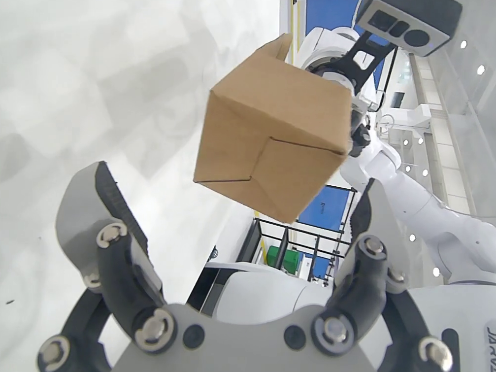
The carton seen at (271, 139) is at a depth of 14 cm.
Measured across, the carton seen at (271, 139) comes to 8 cm.
